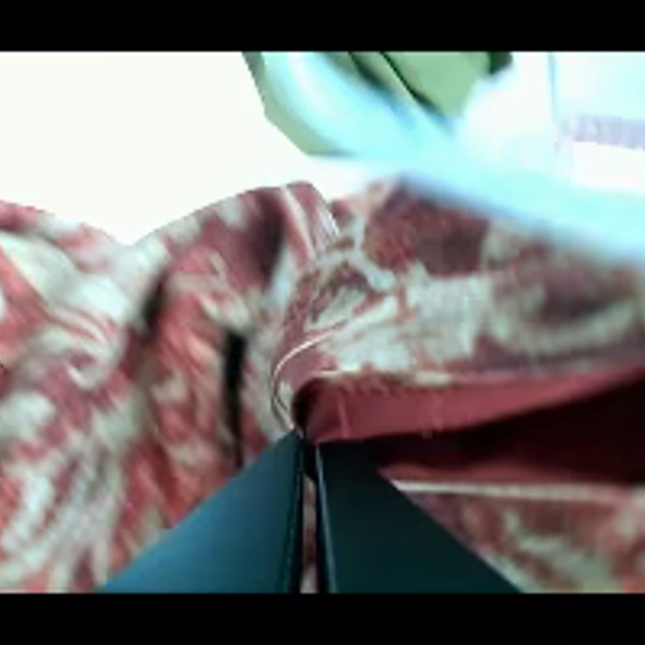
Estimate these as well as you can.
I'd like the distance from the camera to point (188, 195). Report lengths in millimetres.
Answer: 364 mm.
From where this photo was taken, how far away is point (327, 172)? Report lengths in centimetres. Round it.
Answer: 40 cm.
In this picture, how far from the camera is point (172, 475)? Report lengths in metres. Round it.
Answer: 0.29 m.
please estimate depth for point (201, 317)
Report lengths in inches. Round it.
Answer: 12 in.
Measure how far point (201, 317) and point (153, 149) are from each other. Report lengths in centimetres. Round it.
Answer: 10 cm.
